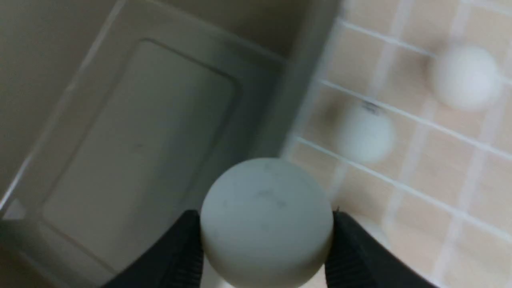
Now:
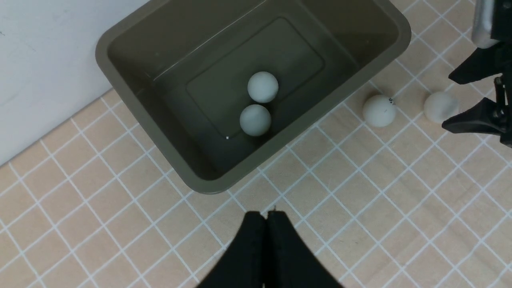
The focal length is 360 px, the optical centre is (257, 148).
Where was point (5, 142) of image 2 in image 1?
out of view
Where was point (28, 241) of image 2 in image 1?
out of view
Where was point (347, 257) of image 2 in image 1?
out of view
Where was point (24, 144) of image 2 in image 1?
out of view
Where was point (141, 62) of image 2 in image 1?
out of view
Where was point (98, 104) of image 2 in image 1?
out of view
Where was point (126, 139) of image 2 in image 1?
out of view
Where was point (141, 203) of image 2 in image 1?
out of view
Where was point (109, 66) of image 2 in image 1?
out of view
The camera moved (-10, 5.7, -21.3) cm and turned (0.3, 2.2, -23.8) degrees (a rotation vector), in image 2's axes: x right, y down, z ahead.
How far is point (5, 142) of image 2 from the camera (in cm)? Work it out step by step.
In image 1: out of view, so can't triangulate
Estimated depth ≈ 43.2 cm
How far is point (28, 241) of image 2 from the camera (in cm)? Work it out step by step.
In image 1: out of view, so can't triangulate
Estimated depth ≈ 43.8 cm
